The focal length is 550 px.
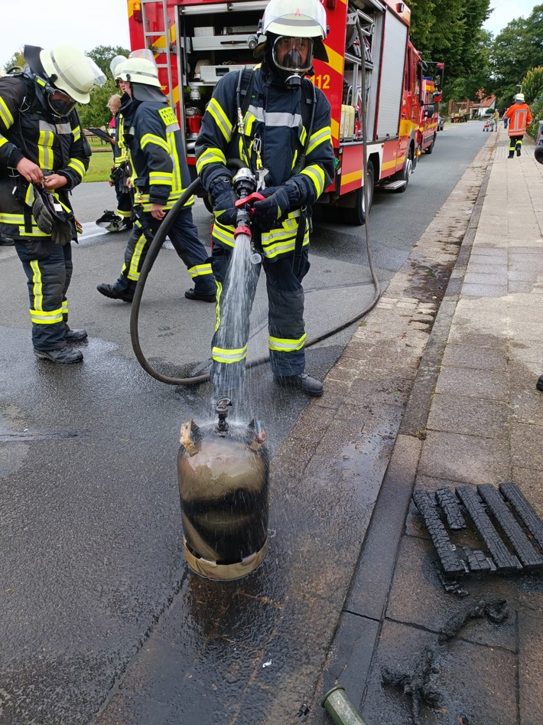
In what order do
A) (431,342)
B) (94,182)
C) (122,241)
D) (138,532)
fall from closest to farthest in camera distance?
(138,532)
(431,342)
(122,241)
(94,182)

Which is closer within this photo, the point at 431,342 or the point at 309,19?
the point at 309,19

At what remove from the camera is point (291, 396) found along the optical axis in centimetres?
347

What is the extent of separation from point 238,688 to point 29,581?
94 cm

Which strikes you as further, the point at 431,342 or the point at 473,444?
the point at 431,342

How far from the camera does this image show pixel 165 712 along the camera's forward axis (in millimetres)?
1616

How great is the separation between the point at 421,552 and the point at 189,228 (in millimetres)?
3630

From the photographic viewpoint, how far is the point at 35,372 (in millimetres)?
3809

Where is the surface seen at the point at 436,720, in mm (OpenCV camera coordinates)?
(479, 1039, 1586)

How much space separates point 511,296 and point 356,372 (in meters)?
2.26

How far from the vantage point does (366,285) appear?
580 cm

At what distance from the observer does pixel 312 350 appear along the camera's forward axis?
424 cm

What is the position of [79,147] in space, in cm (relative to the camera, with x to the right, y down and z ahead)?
(-137, -154, 391)

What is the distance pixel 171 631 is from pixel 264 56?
2647 millimetres

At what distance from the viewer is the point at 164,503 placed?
2525 millimetres

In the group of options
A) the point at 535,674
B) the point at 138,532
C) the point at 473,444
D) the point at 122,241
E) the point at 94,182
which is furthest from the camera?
the point at 94,182

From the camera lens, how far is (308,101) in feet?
9.42

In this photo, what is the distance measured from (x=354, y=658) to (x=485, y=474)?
4.01 feet

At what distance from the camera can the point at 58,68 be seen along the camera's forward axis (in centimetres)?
341

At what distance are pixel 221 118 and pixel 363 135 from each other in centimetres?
365

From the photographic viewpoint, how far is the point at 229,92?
2.77 meters

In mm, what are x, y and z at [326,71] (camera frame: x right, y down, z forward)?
(612, -3254, 6105)

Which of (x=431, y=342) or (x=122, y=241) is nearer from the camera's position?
(x=431, y=342)
